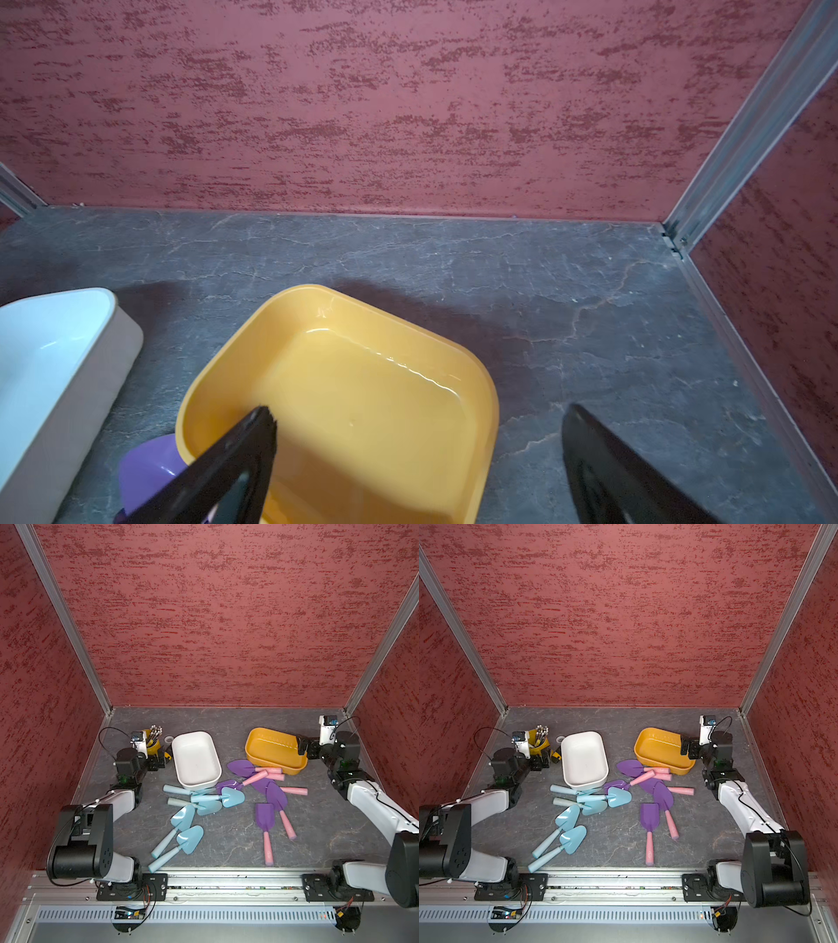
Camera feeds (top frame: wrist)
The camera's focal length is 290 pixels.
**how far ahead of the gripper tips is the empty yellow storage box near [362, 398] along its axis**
Around 143 millimetres

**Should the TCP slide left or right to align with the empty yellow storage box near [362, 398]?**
Left

